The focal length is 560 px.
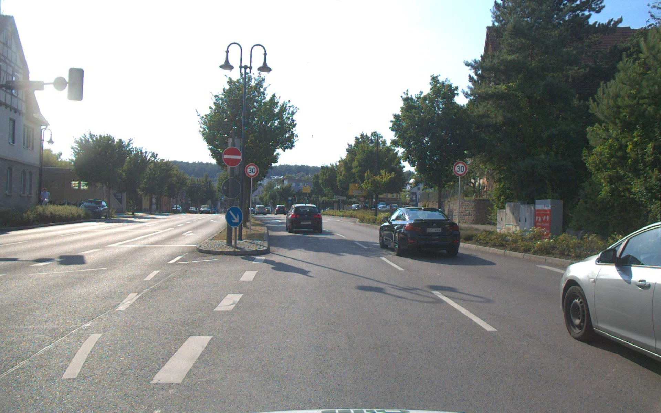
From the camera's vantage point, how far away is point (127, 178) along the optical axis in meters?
60.5

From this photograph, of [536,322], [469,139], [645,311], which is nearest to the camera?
[645,311]

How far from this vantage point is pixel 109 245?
18.8 m

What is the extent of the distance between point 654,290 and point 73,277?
1006 cm

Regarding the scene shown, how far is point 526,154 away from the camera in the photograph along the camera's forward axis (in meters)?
25.4

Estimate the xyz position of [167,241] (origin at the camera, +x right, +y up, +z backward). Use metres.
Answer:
(-6.52, -1.39, -21.50)

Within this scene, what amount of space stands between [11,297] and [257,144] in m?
20.1

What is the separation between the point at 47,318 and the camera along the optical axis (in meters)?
7.13

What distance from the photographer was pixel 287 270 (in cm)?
1241

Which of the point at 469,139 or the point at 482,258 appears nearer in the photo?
the point at 482,258

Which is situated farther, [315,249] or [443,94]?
[443,94]

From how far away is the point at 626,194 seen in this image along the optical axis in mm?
17385

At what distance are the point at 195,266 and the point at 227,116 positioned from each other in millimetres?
16885

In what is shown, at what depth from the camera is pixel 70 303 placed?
27.0 feet

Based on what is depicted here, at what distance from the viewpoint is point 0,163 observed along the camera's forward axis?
33593 mm

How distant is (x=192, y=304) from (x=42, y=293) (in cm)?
280

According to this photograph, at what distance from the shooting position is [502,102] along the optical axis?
86.4 feet

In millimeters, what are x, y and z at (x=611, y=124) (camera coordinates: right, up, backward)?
(8897, 2440, -17970)

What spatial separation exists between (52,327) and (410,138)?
20.5m

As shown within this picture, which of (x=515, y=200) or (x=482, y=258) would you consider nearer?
(x=482, y=258)

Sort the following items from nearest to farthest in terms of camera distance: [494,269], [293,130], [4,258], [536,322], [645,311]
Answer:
1. [645,311]
2. [536,322]
3. [494,269]
4. [4,258]
5. [293,130]

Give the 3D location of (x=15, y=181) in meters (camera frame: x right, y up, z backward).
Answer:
(-20.83, 1.35, -36.10)

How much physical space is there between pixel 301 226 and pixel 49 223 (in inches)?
627
